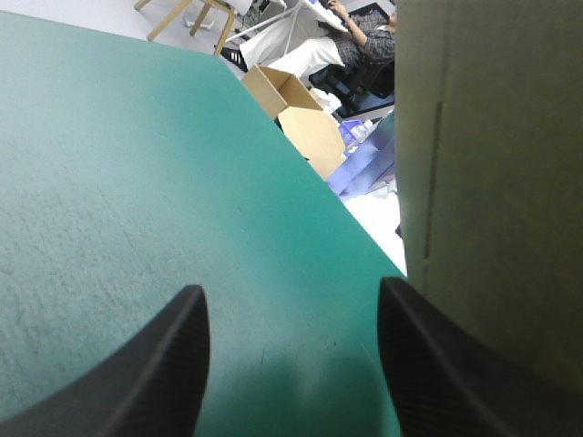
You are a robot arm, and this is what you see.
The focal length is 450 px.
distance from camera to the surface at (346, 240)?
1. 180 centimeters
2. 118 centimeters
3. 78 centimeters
3
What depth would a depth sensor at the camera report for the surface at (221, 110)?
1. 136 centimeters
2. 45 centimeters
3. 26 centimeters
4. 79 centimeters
4
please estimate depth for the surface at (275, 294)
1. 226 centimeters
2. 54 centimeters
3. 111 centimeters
2
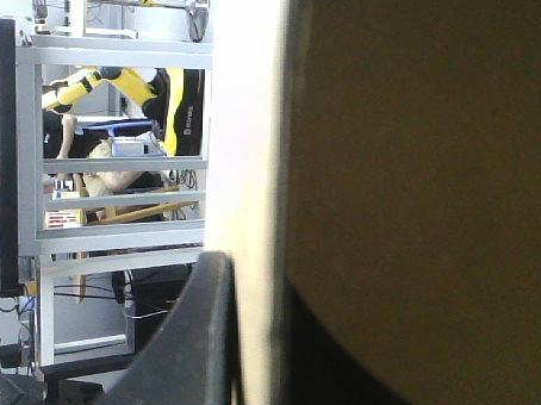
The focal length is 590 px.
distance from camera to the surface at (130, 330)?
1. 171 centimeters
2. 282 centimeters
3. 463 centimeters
2
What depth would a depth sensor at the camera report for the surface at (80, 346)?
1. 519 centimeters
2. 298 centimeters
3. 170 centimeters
2
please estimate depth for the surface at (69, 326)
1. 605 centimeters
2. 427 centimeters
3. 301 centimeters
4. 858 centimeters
3
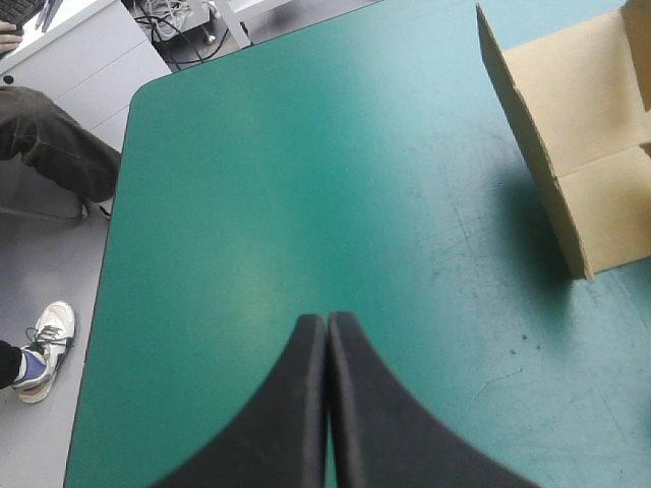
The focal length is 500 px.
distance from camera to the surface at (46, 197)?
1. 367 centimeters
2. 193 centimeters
2
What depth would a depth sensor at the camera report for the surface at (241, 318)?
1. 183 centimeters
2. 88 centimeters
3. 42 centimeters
3
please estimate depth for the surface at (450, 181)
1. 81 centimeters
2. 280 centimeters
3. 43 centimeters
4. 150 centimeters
3
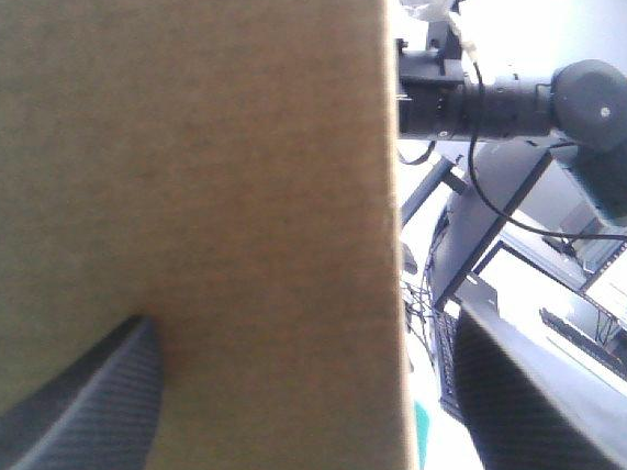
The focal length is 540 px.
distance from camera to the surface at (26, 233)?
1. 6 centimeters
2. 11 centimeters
2
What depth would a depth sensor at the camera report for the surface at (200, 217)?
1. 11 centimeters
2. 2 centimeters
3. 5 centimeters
1
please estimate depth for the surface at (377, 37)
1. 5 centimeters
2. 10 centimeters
2
